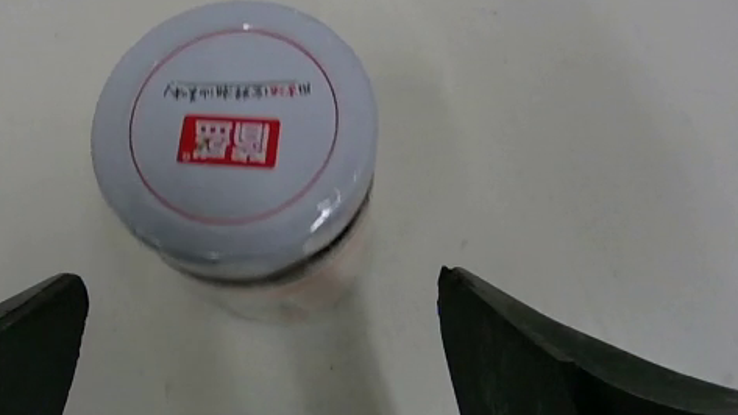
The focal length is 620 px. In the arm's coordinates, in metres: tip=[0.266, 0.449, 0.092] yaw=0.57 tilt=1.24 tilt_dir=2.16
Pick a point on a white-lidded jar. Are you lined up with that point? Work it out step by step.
White-lidded jar: at (236, 122)
Where the gripper would land if lowered vertically: (260, 285)
Error right in the picture: about 0.000 m
Error up in the picture: about 0.026 m
Picture right, in the arm's axes = (cos(yaw), sin(yaw)) = (cos(0.57), sin(0.57)) = (0.842, 0.540)
Picture up, in the arm's axes = (-sin(yaw), cos(yaw)) = (-0.540, 0.842)
Move = error right * picture right + error up * picture up = 0.000 * (0.842, 0.540) + 0.026 * (-0.540, 0.842) = (-0.014, 0.022) m
New position = tip + move = (0.266, 0.449) + (-0.014, 0.022) = (0.252, 0.471) m
Distance to move = sqrt((-0.014)^2 + 0.022^2) = 0.026 m
Lined up (within 0.02 m)? 0.026 >= 0.02, so no
